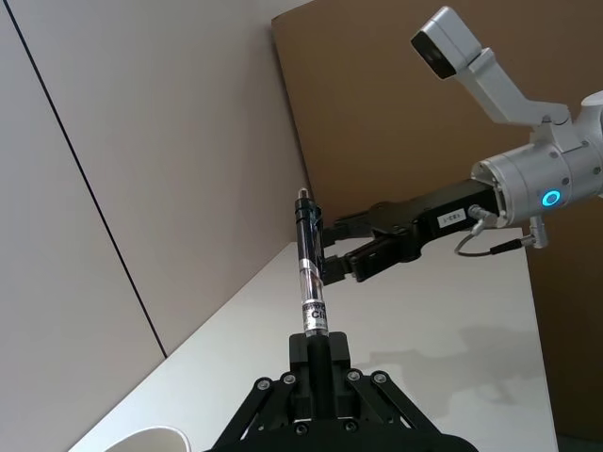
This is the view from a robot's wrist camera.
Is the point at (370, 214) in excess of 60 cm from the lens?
No.
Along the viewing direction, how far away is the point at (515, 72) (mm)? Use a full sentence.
The depth of the point at (515, 72) is 660 mm.
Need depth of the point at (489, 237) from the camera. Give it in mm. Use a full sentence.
Looking through the camera, the point at (489, 237) is about 719 mm away.
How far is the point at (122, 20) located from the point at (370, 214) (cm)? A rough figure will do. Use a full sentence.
The distance from the point at (122, 20) to the point at (370, 214) is 48 cm.
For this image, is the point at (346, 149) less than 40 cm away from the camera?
No.
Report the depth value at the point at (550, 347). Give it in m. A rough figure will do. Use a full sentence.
In this image, the depth of the point at (550, 347) is roughly 0.83 m.
